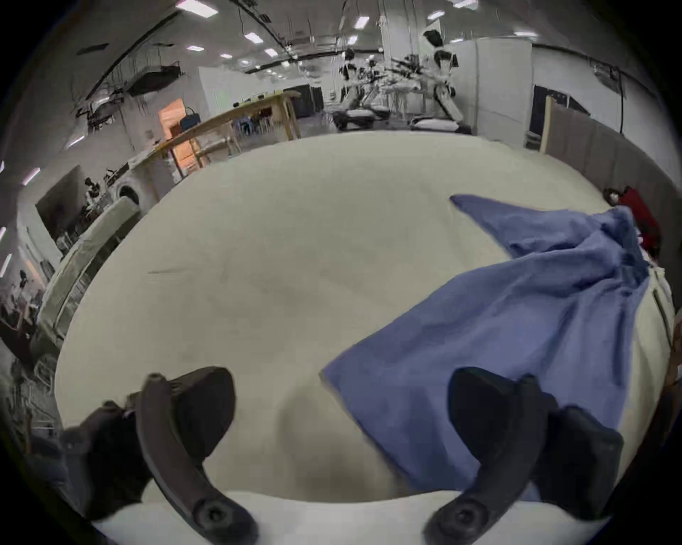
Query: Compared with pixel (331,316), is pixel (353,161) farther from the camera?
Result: yes
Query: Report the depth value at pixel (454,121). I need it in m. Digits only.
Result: 1.648
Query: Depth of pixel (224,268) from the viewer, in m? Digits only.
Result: 0.223
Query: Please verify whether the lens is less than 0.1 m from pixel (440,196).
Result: no
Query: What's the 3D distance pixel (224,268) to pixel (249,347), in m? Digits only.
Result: 0.121
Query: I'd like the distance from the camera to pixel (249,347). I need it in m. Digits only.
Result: 0.150
